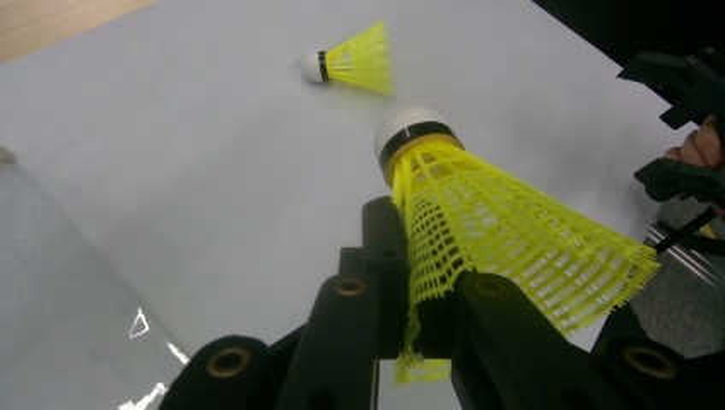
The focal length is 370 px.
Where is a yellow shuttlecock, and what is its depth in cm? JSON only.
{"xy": [353, 64], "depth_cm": 32.8}
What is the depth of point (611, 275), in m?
0.089
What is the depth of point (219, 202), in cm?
28.3
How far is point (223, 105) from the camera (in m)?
0.317
